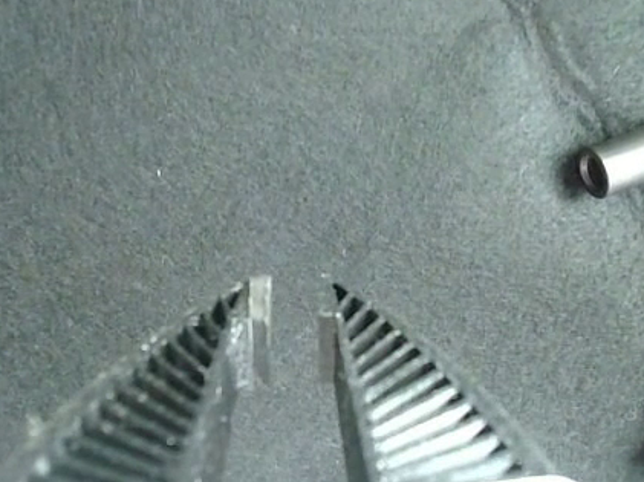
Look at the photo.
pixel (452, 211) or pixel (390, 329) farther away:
Pixel (452, 211).
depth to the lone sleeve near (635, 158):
21.0 centimeters.
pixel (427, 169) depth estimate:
21.7 centimeters.
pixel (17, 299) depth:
20.8 centimeters.
